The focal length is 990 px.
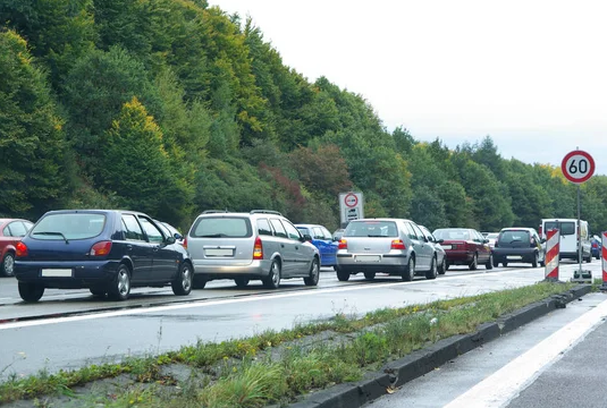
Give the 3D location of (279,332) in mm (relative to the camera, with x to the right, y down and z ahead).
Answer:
(-241, 1303, 10029)

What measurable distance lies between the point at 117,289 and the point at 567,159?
35.1ft

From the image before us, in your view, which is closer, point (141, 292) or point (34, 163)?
point (141, 292)

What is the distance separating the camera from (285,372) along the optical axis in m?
7.05

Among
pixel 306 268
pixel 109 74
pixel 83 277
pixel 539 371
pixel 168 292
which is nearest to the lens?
pixel 539 371

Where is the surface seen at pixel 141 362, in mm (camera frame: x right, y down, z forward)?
(-1196, 1167, 7315)

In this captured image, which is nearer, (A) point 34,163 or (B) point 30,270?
(B) point 30,270

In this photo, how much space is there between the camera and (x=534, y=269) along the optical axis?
122 ft

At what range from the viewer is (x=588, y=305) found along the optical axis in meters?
17.0

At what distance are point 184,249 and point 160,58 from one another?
58888 millimetres

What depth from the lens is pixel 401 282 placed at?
2472 cm

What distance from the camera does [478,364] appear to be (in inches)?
368

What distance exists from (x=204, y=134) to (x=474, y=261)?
42074 millimetres

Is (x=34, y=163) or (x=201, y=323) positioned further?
(x=34, y=163)

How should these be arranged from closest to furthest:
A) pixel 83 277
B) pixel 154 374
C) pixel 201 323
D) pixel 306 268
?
pixel 154 374 → pixel 201 323 → pixel 83 277 → pixel 306 268

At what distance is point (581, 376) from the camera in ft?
27.8

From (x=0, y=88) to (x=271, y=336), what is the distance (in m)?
43.8

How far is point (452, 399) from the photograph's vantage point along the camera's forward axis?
7317 millimetres

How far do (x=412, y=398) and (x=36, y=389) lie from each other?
2767 millimetres

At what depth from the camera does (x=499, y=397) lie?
24.3 feet

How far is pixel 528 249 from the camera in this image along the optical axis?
39929 millimetres

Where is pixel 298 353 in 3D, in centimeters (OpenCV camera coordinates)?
(-4, 119, 793)

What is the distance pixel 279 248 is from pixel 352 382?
14.0 meters
